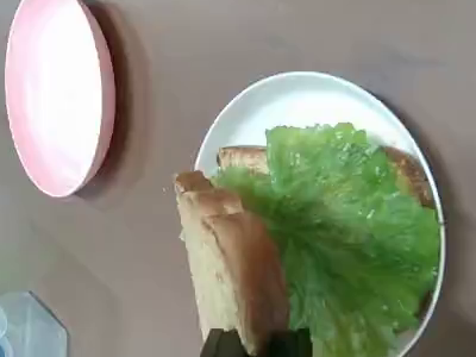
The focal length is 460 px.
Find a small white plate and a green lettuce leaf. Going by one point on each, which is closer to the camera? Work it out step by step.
Small white plate: pixel (292, 98), depth ≈ 27.5 cm
Green lettuce leaf: pixel (358, 239), depth ≈ 22.9 cm
Depths: 22.9 < 27.5
Closer to the camera: green lettuce leaf
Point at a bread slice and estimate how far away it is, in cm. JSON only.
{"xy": [244, 156], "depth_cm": 28.8}
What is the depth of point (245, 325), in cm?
13.2
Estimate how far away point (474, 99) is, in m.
0.220
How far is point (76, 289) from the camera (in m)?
0.508
